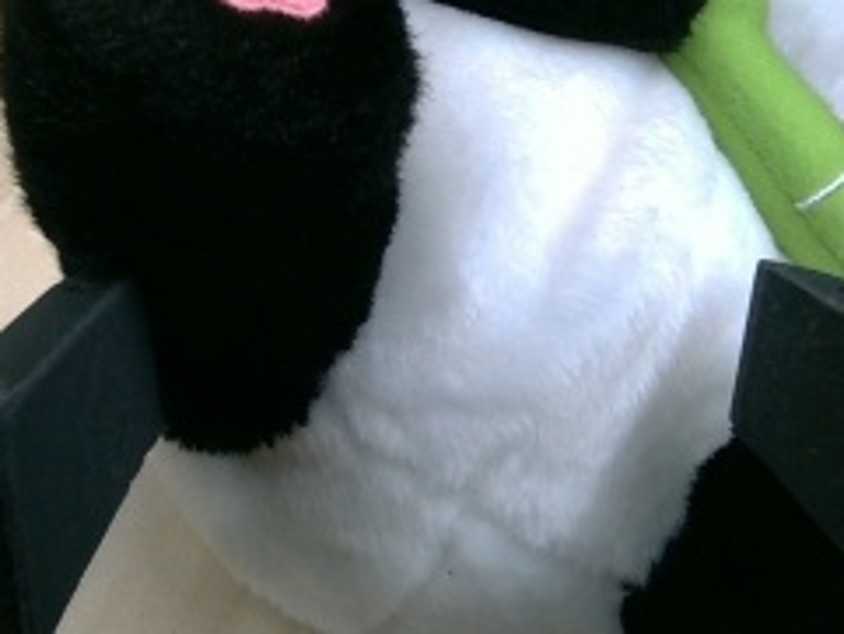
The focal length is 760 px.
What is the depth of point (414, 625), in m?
0.10
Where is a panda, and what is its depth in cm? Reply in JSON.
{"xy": [411, 194], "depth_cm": 10.8}
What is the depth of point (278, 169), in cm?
8.9
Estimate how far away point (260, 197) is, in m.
0.09
